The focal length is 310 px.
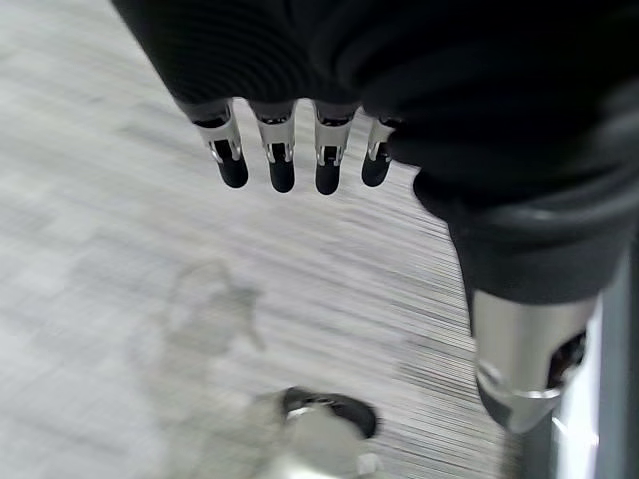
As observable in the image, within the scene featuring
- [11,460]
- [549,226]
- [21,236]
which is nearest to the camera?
[549,226]

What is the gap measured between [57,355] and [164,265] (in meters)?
0.223

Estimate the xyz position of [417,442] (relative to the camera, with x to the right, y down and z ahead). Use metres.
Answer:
(0.184, 0.383, 0.564)

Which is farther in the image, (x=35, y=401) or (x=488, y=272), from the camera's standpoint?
(x=35, y=401)

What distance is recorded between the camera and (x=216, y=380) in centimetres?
55.2

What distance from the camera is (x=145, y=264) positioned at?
1.984 ft

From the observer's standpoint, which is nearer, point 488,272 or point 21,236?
point 488,272

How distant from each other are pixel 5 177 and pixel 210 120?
0.767 metres

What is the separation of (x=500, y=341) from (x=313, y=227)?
0.621 meters

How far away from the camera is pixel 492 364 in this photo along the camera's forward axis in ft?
0.226

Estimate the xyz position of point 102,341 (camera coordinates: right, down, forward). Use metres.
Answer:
(-0.381, 0.180, 0.548)

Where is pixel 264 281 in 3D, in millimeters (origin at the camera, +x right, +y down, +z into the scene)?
(-111, 85, 626)

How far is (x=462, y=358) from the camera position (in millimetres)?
633

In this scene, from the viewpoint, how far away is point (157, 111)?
28.77 inches

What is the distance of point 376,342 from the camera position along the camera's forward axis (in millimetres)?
617

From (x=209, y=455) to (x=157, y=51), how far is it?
2.024 ft

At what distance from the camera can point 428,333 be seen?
64.0 centimetres

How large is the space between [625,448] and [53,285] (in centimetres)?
102.1

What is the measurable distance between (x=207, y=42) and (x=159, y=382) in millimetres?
610

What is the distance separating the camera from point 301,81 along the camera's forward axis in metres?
0.075

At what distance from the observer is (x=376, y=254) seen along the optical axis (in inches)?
26.92

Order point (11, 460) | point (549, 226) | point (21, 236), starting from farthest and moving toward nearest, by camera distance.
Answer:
1. point (21, 236)
2. point (11, 460)
3. point (549, 226)

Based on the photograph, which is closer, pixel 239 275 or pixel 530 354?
pixel 530 354
